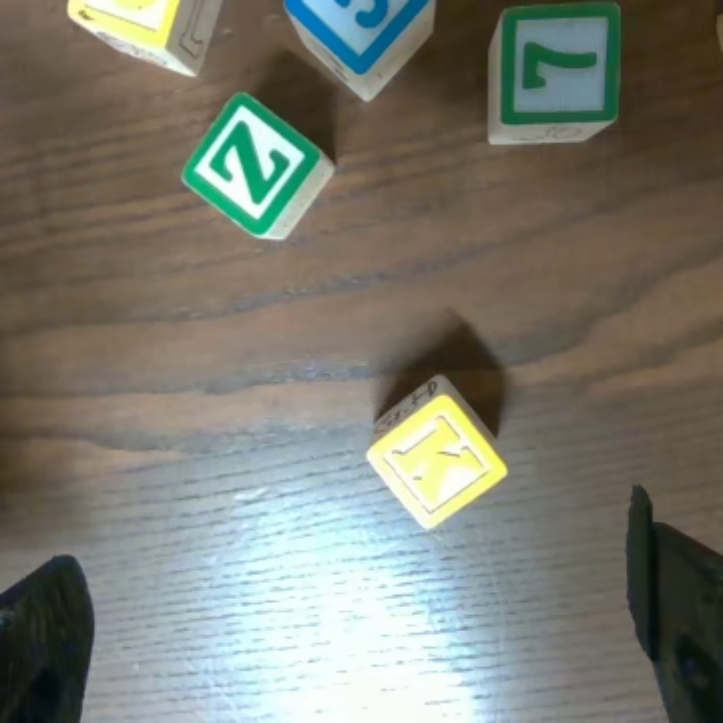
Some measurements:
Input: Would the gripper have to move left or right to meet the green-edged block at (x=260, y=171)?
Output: left
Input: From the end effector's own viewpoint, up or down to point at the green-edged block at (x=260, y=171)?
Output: up
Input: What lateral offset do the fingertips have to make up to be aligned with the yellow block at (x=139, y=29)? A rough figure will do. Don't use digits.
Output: fifty-six millimetres to the left
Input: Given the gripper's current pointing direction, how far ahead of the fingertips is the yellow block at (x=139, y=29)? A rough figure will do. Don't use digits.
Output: one hundred twenty-six millimetres
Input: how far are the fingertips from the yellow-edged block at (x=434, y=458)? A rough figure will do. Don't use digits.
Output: ninety-six millimetres
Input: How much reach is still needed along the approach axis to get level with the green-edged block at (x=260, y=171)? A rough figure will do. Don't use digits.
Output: one hundred twelve millimetres
